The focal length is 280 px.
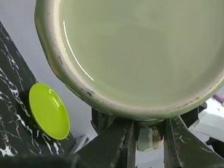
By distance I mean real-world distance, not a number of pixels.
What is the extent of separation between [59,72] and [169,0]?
45mm

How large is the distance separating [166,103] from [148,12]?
0.111 ft

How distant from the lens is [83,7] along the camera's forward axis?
0.320 feet

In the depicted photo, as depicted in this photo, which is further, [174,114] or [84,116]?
[84,116]

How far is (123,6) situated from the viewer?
0.315 ft

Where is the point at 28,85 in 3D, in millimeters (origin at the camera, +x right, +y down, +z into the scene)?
(-202, 3, 730)

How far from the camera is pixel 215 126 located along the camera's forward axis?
40.6 cm

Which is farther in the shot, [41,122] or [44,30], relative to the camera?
[41,122]

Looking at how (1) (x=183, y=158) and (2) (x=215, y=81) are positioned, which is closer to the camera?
(1) (x=183, y=158)

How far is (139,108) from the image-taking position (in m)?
0.105

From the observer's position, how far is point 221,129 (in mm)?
412

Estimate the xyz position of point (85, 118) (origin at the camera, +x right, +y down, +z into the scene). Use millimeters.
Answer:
(-76, 101, 868)

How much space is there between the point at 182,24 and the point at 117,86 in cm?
3.2

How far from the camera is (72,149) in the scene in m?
0.786

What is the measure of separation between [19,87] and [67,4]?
0.628 metres

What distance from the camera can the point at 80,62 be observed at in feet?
0.336

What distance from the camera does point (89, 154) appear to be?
0.084m
